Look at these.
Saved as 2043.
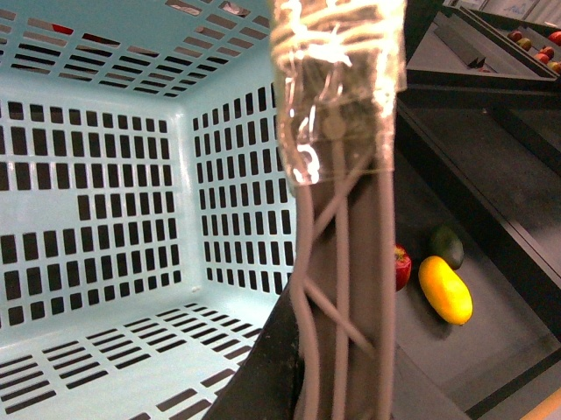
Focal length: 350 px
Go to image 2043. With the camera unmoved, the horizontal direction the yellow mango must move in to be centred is left.
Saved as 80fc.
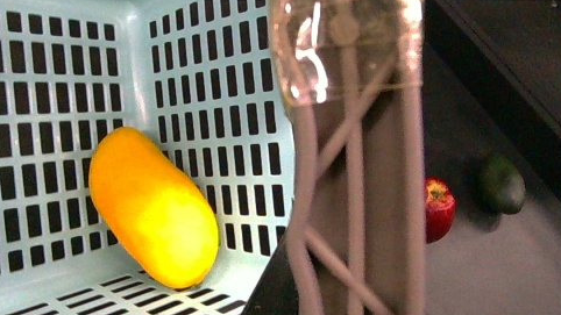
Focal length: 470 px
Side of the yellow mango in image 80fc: left.
